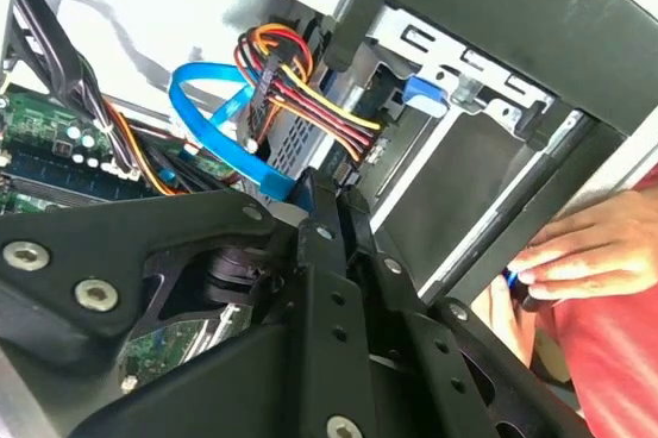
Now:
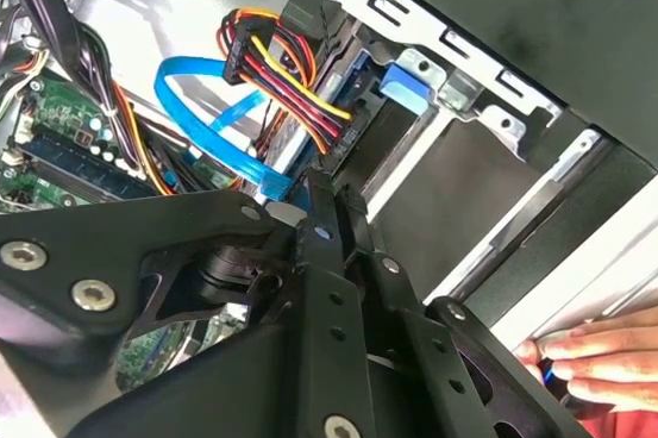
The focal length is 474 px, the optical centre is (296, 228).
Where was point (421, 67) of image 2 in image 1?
[438, 77]
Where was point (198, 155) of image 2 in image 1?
[194, 152]
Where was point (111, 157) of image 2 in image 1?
[96, 163]
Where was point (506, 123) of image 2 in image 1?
[506, 111]
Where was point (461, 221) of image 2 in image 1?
[452, 182]
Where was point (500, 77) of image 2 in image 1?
[507, 81]
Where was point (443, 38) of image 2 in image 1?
[462, 57]
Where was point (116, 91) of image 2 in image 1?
[105, 103]
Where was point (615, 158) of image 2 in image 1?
[596, 133]
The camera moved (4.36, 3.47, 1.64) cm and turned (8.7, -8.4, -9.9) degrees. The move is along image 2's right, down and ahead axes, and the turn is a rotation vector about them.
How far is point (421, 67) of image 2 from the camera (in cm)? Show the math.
Same point in image 1: (438, 77)
Lens distortion: small
With the camera's turn undone = (438, 77) rotated by (-8.7, 8.4, 9.9) degrees = (530, 179)
Shift in y = 179 - 67 = 112 px
Pixels from centre = 179 - 228 = -49 px
Depth = (focal length × move down - pixels from centre × move ahead) / shift = (474 × 3.47 - (-49) × 1.64) / 112 = (1644.78 - (-80.36)) / 112 = 1725.14 / 112 = 15.4 cm
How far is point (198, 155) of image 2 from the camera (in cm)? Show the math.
Same point in image 1: (194, 152)
Lens distortion: small
With the camera's turn undone = (194, 152) rotated by (-8.7, 8.4, 9.9) degrees = (274, 215)
Shift in x = 274 - 198 = 76 px
Pixels from centre = 274 - 296 = -22 px
Depth = (focal length × move right - pixels from centre × move ahead) / shift = (474 × 4.36 - (-22) × 1.64) / 76 = (2066.64 - (-36.08)) / 76 = 2102.72 / 76 = 27.7 cm
